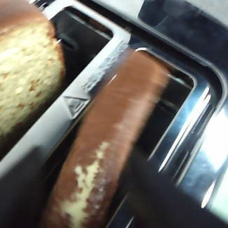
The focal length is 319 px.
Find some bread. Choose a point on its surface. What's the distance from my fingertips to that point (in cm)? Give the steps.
Where the fingertips would meet: pixel (85, 153), depth ~ 12.3 cm
Bread: pixel (110, 119), depth ~ 10.9 cm
Ahead = object depth - fingertip depth = 10.9 - 12.3 = -1.4 cm
Right of the fingertips ~ 0.8 cm
Down from the fingertips ~ -1.5 cm
Total distance = sqrt(ahead**2 + right**2 + down**2) = sqrt((-1.4)**2 + 0.8**2 + (-1.5)**2) = 2.2 cm
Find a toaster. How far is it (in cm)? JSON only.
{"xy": [205, 48], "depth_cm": 18.7}
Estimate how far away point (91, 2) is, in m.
0.199
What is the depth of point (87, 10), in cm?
19.6
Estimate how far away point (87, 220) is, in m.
0.098
